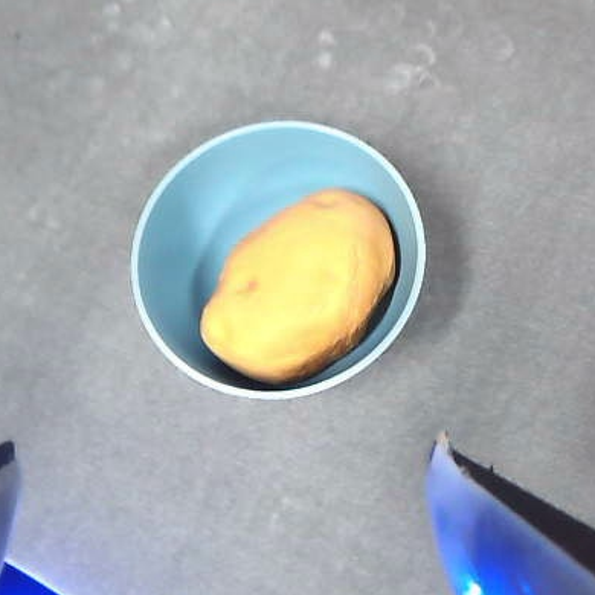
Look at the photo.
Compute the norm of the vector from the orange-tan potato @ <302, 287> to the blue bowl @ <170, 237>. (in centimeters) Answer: 7.2
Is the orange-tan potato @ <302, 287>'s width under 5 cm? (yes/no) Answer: No.
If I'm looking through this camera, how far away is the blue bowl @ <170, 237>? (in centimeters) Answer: 31.2
